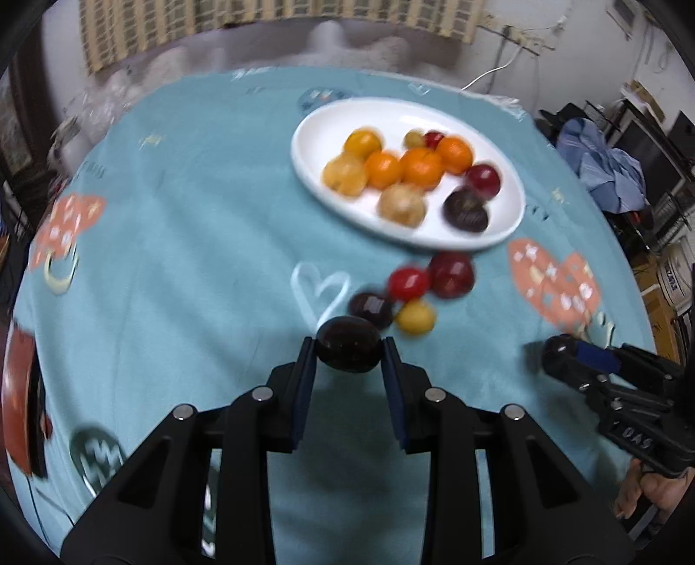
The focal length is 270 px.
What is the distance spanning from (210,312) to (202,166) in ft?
0.568

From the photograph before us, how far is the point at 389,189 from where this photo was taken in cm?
20.8

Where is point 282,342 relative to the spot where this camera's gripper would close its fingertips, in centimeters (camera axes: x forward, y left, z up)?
(4.1, 4.3, -0.9)

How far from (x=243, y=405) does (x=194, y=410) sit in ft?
0.053

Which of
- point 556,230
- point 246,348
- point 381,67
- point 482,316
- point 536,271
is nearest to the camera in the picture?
point 246,348

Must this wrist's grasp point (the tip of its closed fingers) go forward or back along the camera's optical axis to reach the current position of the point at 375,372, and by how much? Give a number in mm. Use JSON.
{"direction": "forward", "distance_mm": 37}

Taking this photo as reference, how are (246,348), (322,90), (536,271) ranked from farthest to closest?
(322,90) > (536,271) > (246,348)

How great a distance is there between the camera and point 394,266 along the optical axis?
0.209 m

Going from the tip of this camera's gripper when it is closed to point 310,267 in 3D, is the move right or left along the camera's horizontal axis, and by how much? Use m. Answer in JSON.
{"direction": "left", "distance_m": 0.028}

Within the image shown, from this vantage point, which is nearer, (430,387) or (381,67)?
(430,387)

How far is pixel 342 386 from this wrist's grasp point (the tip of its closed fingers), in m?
0.047

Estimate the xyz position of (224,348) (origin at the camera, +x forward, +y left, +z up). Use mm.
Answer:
(162, 83, -49)

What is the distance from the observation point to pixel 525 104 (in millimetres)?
829

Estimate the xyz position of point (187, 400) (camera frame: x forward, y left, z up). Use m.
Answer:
(0.140, 0.106, -0.082)

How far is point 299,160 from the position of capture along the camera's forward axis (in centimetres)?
21.5

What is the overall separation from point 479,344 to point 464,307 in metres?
0.032

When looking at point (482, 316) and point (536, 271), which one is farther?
point (536, 271)

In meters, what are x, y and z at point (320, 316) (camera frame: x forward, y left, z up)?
(0.183, 0.019, -0.028)

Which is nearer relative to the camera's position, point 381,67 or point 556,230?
point 556,230

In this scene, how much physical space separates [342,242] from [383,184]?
6.8 cm

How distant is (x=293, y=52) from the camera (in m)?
0.695

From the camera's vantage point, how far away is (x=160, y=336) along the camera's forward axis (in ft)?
0.516

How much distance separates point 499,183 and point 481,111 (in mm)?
290

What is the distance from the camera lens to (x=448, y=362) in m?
0.174

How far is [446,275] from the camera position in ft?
0.593

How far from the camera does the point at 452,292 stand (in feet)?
0.602

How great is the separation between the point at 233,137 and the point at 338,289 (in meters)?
0.237
